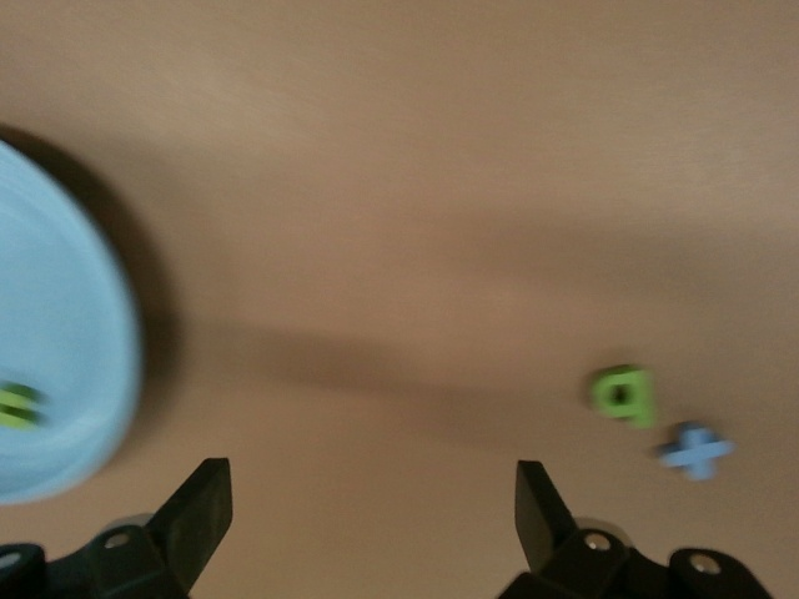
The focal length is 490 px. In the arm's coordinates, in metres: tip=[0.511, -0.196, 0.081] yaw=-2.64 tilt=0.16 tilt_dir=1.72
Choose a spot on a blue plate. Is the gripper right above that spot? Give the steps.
Blue plate: at (70, 348)
Where the gripper would land: (392, 384)
Gap right in the picture ≈ -0.167 m
Gap up in the picture ≈ 0.021 m
Picture right, in the arm's axes = (cos(yaw), sin(yaw)) = (cos(-2.64), sin(-2.64)) = (-0.877, -0.481)
Picture up, in the arm's axes = (-sin(yaw), cos(yaw)) = (0.481, -0.877)
Move = gap right × picture right + gap up × picture up = -0.167 × (-0.877, -0.481) + 0.021 × (0.481, -0.877) = (0.157, 0.062) m
Target = tip + move = (0.511, -0.196) + (0.157, 0.062) = (0.668, -0.134) m
Distance to move = √(0.157² + 0.062²) = 0.169 m
Lined up (within 0.02 m)? 0.169 ≥ 0.02, so no
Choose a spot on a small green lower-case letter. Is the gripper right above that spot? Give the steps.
Small green lower-case letter: at (622, 387)
Where the gripper would land: (392, 384)
Gap right in the picture ≈ 0.115 m
Gap up in the picture ≈ 0.001 m
Picture right, in the arm's axes = (cos(yaw), sin(yaw)) = (cos(-2.64), sin(-2.64)) = (-0.877, -0.481)
Picture up, in the arm's axes = (-sin(yaw), cos(yaw)) = (0.481, -0.877)
Move = gap right × picture right + gap up × picture up = 0.115 × (-0.877, -0.481) + 0.001 × (0.481, -0.877) = (-0.100, -0.056) m
Target = tip + move = (0.511, -0.196) + (-0.100, -0.056) = (0.411, -0.252) m
Distance to move = √((-0.100)² + (-0.056)²) = 0.115 m
Lined up (within 0.02 m)? 0.115 ≥ 0.02, so no
